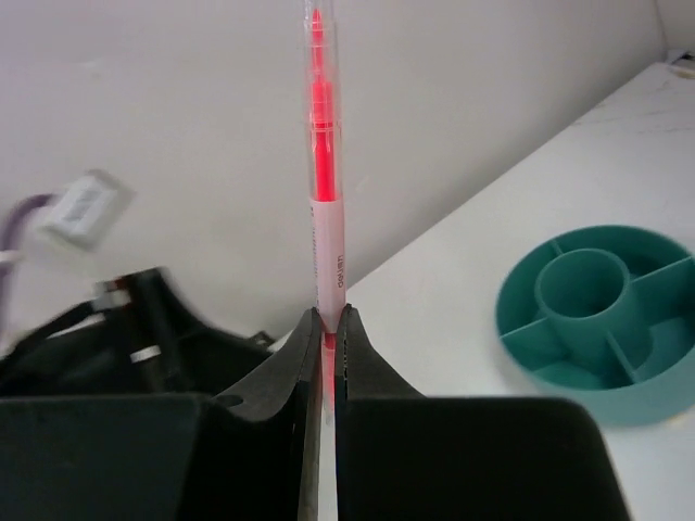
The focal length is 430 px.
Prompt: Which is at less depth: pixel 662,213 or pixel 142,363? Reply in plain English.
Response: Pixel 142,363 is nearer the lens.

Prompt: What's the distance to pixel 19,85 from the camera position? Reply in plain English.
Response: Close to 46.3 cm.

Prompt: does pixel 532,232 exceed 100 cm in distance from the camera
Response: no

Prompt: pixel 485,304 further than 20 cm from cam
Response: yes

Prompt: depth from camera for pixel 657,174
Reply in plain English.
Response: Roughly 46.1 cm.

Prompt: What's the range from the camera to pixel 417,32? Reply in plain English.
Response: 51.9 cm, roughly.

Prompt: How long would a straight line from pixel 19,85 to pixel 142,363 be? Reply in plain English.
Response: Looks like 42.8 cm.

